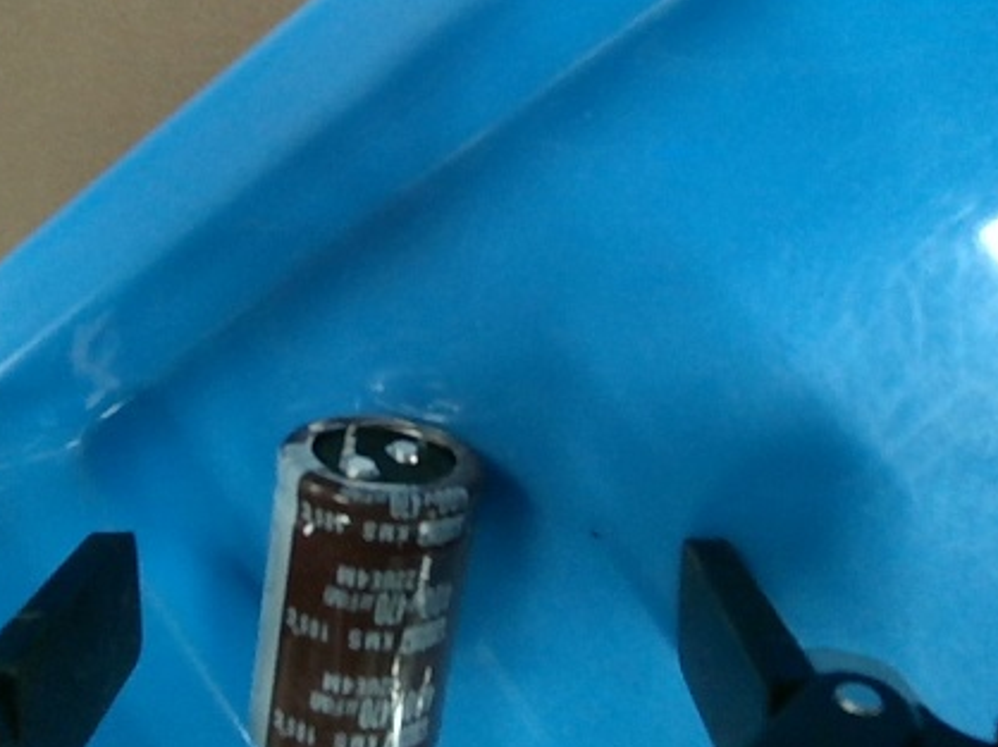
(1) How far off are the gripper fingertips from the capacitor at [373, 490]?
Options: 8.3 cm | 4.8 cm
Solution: 4.8 cm
